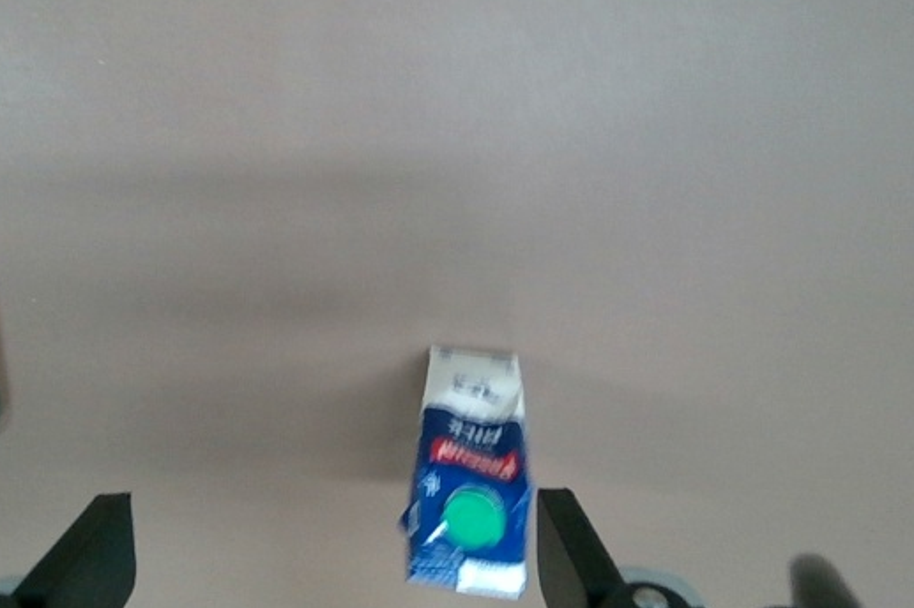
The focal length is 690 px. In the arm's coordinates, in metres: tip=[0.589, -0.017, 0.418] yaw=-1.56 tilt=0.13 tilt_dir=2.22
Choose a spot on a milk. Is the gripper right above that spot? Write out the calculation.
Milk: at (476, 472)
Where the gripper would land: (414, 227)
Gap right in the image ≈ 0.046 m
Gap up in the image ≈ -0.124 m
Image right, in the arm's axes = (cos(yaw), sin(yaw)) = (cos(-1.56), sin(-1.56)) = (0.011, -1.000)
Image up, in the arm's axes = (-sin(yaw), cos(yaw)) = (1.000, 0.011)
Move = gap right × image right + gap up × image up = 0.046 × (0.011, -1.000) + (-0.124) × (1.000, 0.011) = (-0.123, -0.047) m
Target = tip + move = (0.589, -0.017) + (-0.123, -0.047) = (0.466, -0.064) m
Distance to move = √((-0.123)² + (-0.047)²) = 0.132 m
Lined up (within 0.02 m)? 0.132 ≥ 0.02, so no
